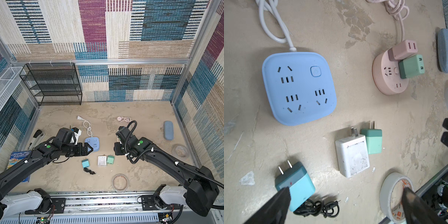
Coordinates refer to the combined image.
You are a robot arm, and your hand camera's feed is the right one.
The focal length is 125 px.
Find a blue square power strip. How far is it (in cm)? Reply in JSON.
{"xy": [298, 87], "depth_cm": 18.1}
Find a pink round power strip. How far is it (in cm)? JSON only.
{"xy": [387, 77], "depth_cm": 28.1}
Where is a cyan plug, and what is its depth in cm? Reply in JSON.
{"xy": [296, 184], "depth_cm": 17.3}
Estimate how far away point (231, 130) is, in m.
0.164
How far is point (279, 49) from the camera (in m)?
0.200
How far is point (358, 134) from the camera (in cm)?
24.9
